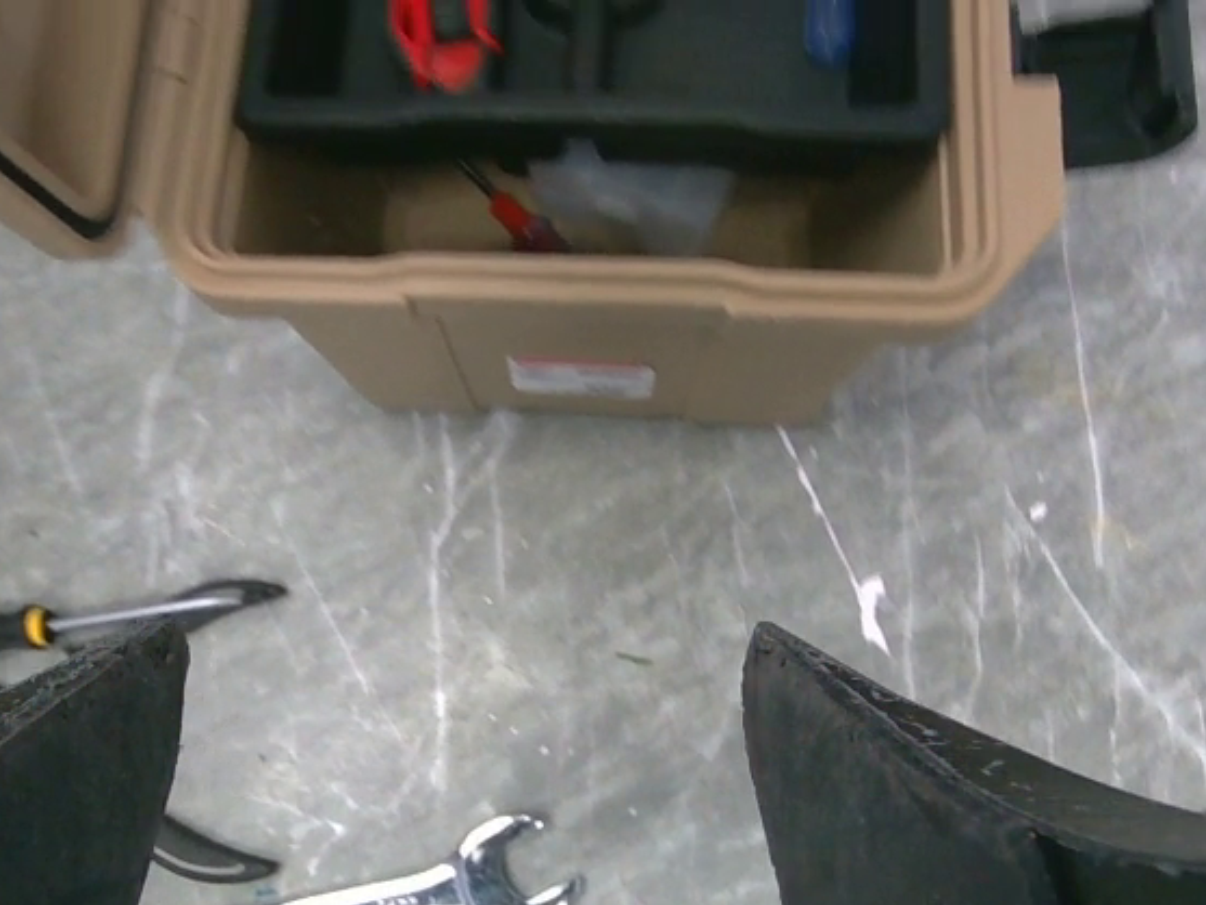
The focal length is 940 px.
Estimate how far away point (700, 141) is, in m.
0.269
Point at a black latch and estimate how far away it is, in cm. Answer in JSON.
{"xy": [1120, 59], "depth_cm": 28.8}
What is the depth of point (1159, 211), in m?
0.417
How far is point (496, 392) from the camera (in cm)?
39.4
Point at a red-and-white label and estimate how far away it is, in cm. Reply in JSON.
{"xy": [546, 377], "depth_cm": 36.4}
